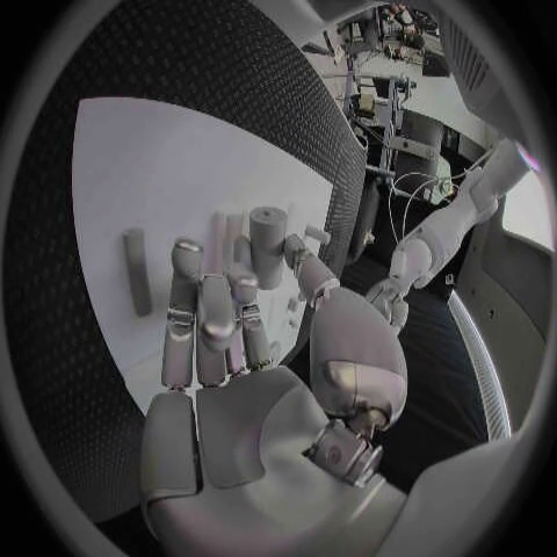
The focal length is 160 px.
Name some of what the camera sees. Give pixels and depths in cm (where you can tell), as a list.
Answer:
- thin peg [138,270]: 9.2 cm
- upright grey cylinder [269,243]

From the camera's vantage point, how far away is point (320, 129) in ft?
0.71

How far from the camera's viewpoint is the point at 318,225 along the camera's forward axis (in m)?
0.31

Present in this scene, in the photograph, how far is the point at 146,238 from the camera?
91mm

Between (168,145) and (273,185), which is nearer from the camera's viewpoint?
(168,145)

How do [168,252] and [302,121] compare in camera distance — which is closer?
[168,252]

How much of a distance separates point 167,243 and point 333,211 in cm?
37.7

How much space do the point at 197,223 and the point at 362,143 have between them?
1.900ft

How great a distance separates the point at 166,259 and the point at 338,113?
370mm

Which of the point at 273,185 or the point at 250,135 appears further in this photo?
the point at 273,185

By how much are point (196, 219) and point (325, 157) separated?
26.0 centimetres

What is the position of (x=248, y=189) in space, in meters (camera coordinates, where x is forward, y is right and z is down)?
(0.150, -0.027, -0.073)

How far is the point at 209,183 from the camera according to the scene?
0.382 feet

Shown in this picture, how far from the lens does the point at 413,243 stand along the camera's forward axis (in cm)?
28.8

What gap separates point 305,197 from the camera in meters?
0.24

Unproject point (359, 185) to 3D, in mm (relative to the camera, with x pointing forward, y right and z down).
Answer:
(518, 331, -292)

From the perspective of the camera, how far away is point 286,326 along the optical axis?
350mm

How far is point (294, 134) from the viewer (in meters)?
0.18
